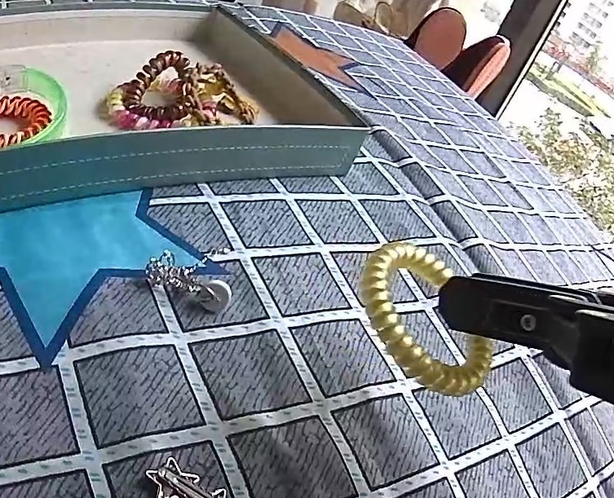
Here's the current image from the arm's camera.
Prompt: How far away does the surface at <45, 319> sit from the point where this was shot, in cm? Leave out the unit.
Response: 16.4

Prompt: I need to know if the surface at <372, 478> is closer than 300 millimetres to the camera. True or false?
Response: true

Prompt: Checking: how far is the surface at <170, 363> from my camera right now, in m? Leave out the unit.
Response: 0.169

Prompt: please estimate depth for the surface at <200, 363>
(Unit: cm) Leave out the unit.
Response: 17.6

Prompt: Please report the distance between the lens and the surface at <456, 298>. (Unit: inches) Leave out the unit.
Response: 6.7

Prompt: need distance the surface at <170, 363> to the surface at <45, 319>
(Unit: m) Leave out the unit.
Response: 0.050

